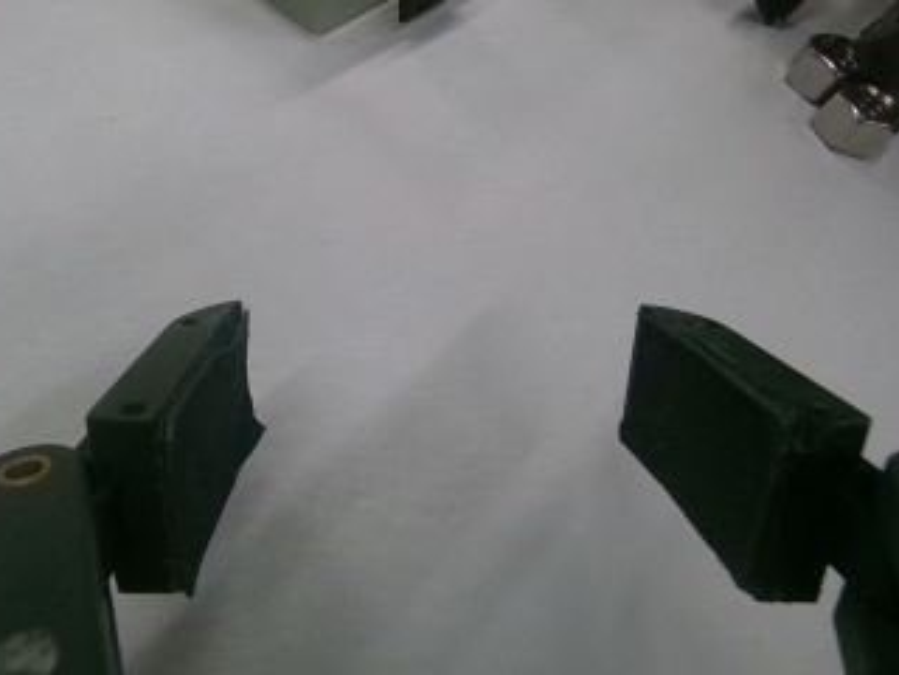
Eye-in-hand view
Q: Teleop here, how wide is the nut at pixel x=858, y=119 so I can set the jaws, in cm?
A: 2.0
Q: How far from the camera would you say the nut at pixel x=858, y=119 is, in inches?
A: 7.1
